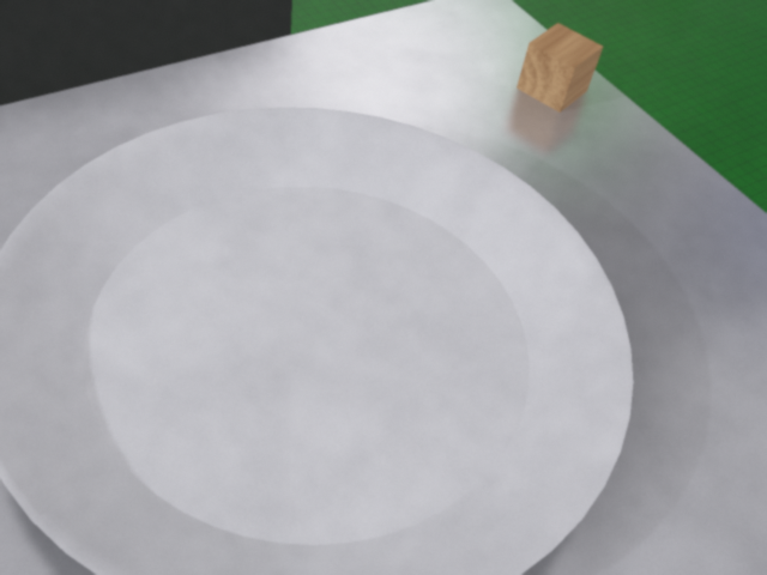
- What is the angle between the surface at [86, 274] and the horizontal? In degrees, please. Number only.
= 28
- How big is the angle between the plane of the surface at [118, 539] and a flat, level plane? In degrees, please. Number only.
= 28
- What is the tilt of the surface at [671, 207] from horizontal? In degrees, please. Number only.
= 0
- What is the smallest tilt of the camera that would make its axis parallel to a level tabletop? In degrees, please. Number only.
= 49
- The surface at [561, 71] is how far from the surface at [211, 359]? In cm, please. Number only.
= 26.6
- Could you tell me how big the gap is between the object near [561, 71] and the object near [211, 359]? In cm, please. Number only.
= 9.2
